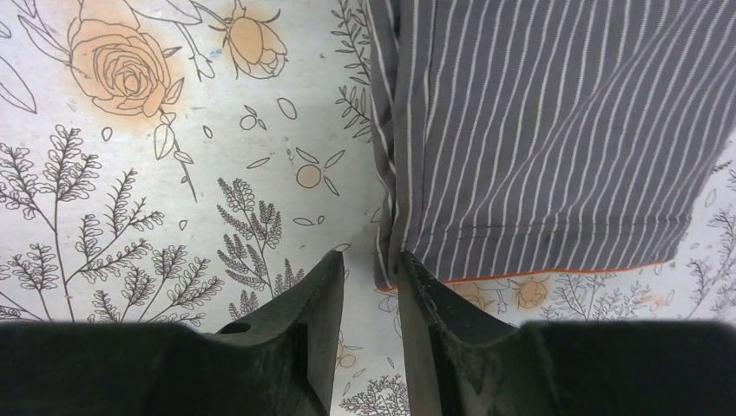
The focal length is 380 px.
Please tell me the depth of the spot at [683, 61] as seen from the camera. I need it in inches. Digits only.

6.0

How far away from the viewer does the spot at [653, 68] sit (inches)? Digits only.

6.0

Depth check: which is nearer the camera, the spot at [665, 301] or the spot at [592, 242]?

spot at [592, 242]

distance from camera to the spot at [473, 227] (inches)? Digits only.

6.5

